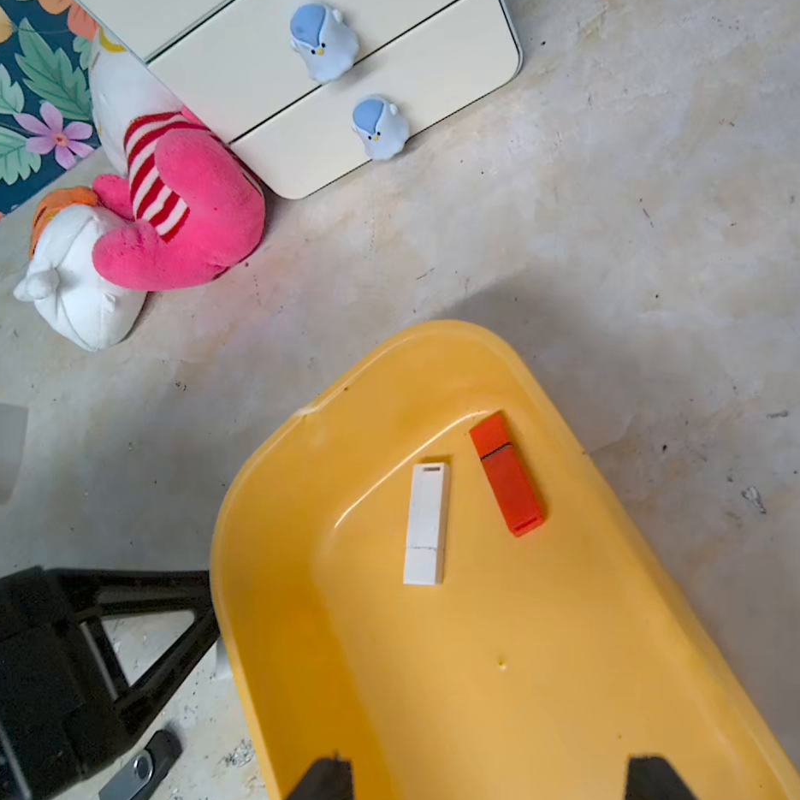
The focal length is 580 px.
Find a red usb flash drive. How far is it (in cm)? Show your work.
Location: (498, 454)
Endpoints: (483, 420), (530, 530)
Apparent span = sqrt((530 - 483)**2 + (530 - 420)**2) = 120 px
True span ~ 5.4 cm
Depth = focal length * true span / apparent span = 580 * 5.4 / 120 = 26.1 cm
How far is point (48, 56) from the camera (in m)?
0.474
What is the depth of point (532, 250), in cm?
30.5
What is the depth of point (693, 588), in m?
0.235
